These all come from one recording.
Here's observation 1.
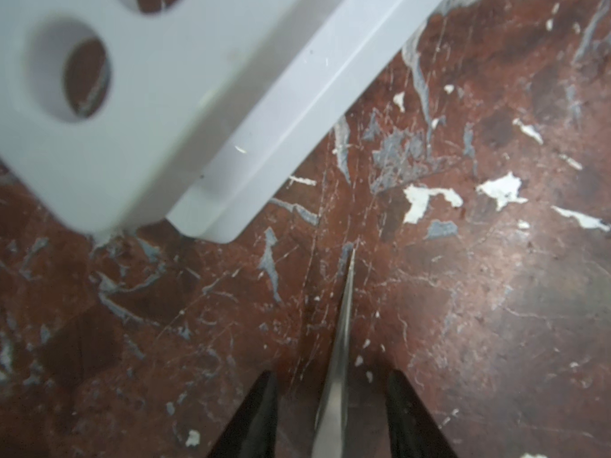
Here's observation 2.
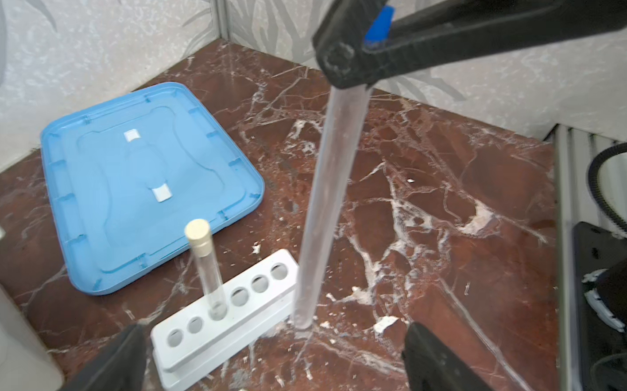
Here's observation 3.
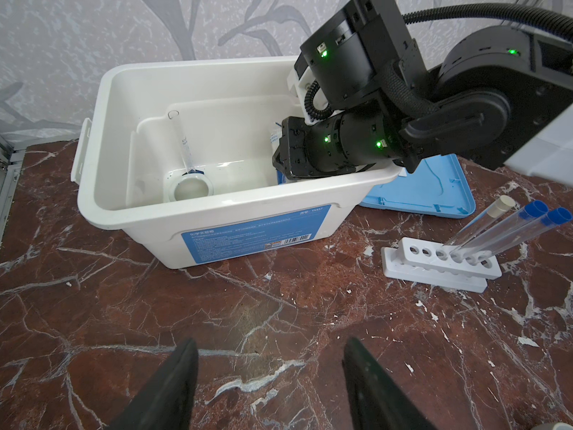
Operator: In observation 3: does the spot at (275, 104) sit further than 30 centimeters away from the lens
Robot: Yes.
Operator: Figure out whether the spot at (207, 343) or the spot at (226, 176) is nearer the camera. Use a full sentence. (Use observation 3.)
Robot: The spot at (226, 176) and the spot at (207, 343) differ in depth, and the closer of them is the spot at (207, 343).
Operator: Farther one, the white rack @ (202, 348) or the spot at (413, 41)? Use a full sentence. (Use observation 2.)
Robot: Depth comparison of the white rack @ (202, 348) and the spot at (413, 41): the farther is the white rack @ (202, 348).
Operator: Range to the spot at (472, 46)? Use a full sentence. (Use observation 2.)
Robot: Seen from the camera, the spot at (472, 46) lies at a depth of 9.2 centimeters.
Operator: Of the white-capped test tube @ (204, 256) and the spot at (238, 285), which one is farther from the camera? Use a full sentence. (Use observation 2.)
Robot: When the spot at (238, 285) and the white-capped test tube @ (204, 256) are compared by camera distance, the farther is the spot at (238, 285).
